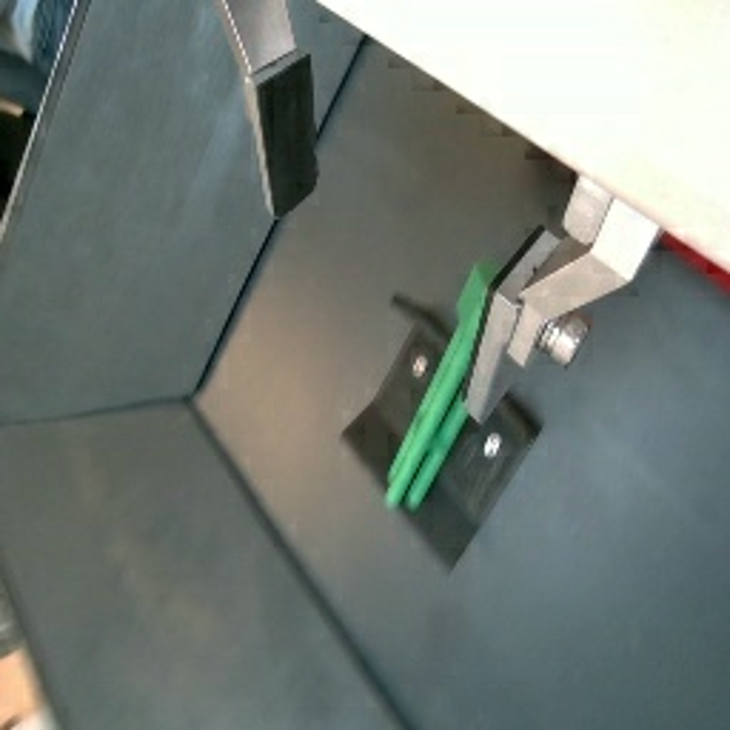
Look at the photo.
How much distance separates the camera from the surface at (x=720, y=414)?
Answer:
29.3 cm
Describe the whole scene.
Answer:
A metal gripper with dark-padded fingers reaches into a space with dark grey, flat panels that meet in a corner. Near one finger is a green object with two slender prongs, over a dark plate with two shiny screw-like spots. A pale, cream-white surface fills the upper right, with a bit of red beside it.
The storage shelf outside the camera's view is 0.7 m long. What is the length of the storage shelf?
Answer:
0.7 m
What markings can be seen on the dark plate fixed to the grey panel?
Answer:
It has two small, shiny, screw-like spots.
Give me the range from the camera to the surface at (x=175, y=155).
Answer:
41.7 cm
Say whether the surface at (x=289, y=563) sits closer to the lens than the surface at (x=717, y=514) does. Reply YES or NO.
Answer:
NO
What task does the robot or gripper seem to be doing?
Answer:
Picking up or placing a green object
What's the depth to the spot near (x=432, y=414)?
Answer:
30.0 cm
